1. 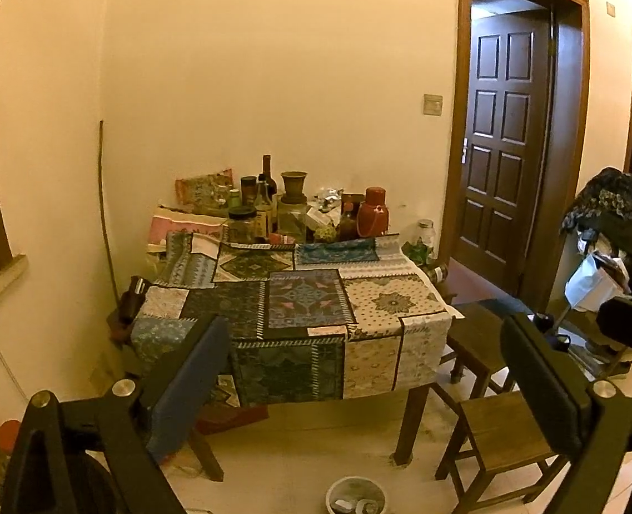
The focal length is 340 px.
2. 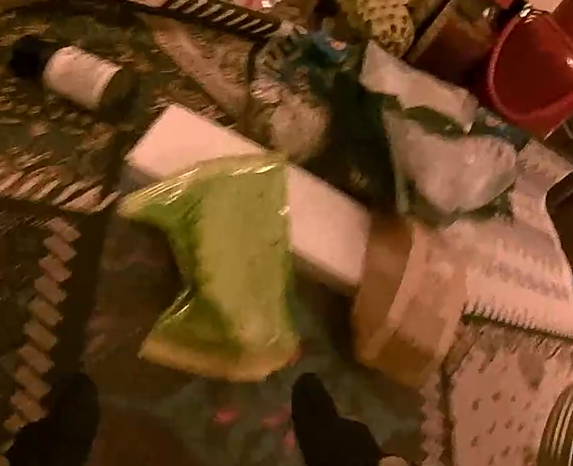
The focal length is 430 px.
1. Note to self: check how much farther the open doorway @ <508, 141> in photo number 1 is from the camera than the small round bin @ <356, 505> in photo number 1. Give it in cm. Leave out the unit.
98.1
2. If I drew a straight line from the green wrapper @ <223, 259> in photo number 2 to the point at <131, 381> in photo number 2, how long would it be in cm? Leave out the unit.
5.9
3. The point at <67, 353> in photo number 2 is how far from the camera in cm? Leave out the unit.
14.0
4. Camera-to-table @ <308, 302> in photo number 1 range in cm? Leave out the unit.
81.2
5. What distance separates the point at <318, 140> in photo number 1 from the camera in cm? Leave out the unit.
125.0
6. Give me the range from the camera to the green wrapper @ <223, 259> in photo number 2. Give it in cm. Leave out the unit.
16.0
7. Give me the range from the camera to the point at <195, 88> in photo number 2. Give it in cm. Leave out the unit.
24.8
